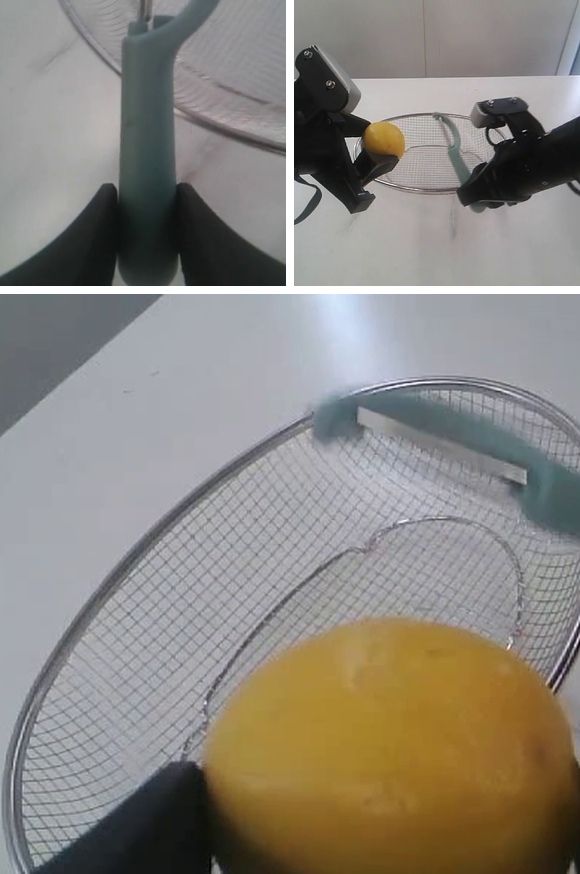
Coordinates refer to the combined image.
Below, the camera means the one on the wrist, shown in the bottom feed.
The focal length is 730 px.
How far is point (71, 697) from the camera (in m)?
0.354
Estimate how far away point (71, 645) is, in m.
0.354
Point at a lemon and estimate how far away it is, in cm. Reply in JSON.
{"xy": [393, 792], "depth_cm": 9.4}
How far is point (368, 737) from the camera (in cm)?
9.8
